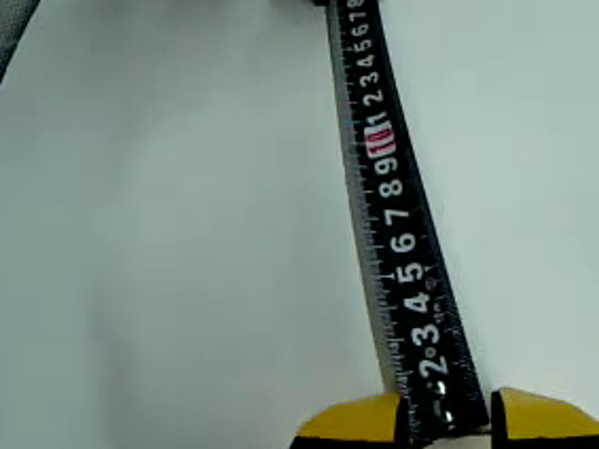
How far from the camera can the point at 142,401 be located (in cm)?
14.9

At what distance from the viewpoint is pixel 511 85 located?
162 millimetres

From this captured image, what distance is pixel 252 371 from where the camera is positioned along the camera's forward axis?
0.144 m

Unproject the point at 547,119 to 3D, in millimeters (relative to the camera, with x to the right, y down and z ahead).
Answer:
(96, -41, 152)

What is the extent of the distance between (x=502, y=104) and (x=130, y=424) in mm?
190

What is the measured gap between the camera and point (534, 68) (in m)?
0.163

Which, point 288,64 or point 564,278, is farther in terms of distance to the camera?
point 288,64

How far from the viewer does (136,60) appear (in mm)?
217

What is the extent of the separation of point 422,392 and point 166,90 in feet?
0.557

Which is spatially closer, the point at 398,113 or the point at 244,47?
the point at 398,113

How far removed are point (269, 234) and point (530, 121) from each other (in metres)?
0.109

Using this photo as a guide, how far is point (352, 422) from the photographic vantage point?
0.095 meters

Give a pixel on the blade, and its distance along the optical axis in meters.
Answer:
(392, 168), 0.150 meters

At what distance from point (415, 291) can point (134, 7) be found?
0.763 ft

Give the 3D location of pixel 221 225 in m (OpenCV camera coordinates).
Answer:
(-0.030, 0.001, 0.167)

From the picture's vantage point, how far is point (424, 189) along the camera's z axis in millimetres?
146

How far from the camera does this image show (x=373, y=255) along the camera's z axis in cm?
14.0

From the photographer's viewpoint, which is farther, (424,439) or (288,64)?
(288,64)
